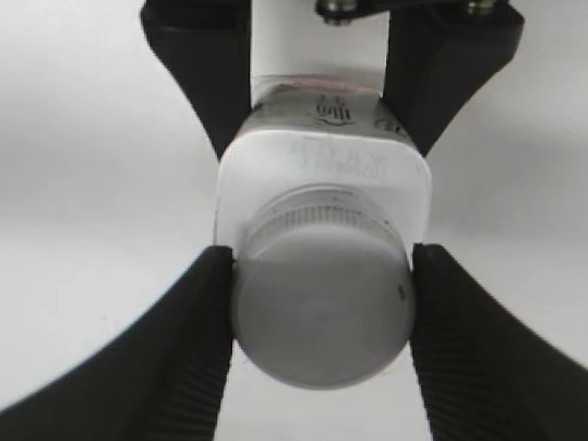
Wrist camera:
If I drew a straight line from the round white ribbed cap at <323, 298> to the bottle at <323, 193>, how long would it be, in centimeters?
2.5 centimeters.
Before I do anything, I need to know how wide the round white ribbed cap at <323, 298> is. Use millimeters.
36 millimeters.
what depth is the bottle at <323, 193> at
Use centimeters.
12.3 centimeters.
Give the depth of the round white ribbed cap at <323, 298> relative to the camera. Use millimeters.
109 millimeters.
